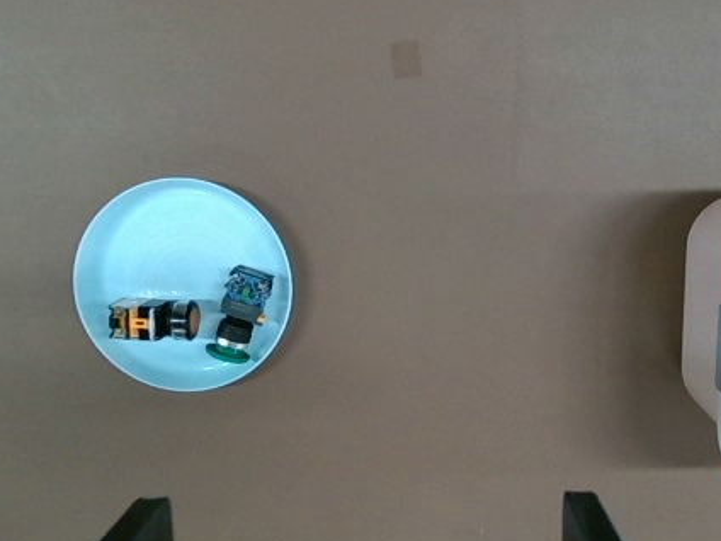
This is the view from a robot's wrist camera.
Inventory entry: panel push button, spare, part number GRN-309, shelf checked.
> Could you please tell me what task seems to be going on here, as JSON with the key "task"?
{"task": "picking up or placing small switch-like parts on a plate"}
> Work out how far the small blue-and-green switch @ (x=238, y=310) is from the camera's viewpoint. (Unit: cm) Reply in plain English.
Its depth is about 55.9 centimetres.
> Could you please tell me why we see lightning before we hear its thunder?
Light travels much faster through air than sound does, so the flash reaches us first.
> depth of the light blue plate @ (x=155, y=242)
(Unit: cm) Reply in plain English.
Approximately 58.4 centimetres.
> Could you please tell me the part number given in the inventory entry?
Part number GRN-309
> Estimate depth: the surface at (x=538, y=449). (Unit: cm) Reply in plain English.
Approximately 59.5 centimetres.
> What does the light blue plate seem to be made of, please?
It seems to be made of plastic, though I can't be certain from the photo.
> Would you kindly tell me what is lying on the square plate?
The plate is actually round, and two small switch-like parts are lying on it.
